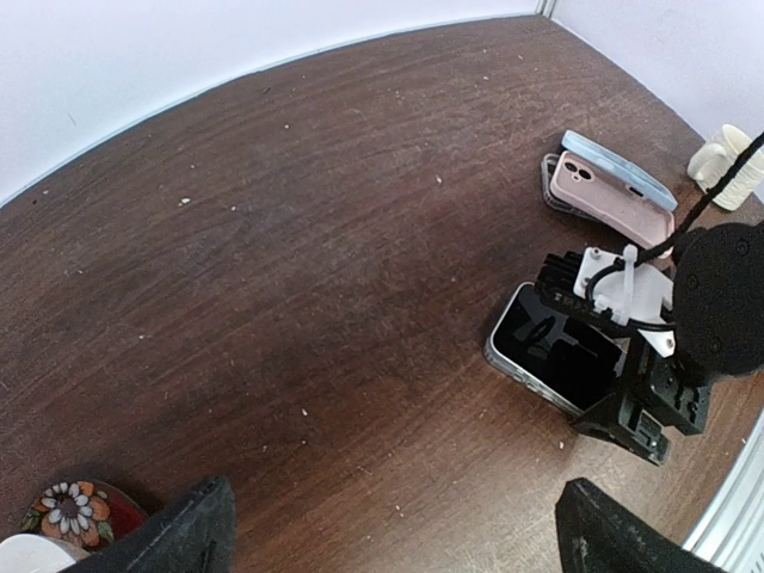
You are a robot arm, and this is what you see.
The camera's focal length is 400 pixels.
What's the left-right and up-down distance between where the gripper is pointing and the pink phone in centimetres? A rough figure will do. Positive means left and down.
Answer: [-21, -3]
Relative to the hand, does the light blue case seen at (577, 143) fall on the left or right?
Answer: right
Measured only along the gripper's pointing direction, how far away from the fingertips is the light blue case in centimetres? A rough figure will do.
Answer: 36
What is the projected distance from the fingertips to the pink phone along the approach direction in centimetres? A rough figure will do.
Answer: 33
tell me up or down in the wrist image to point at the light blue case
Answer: up
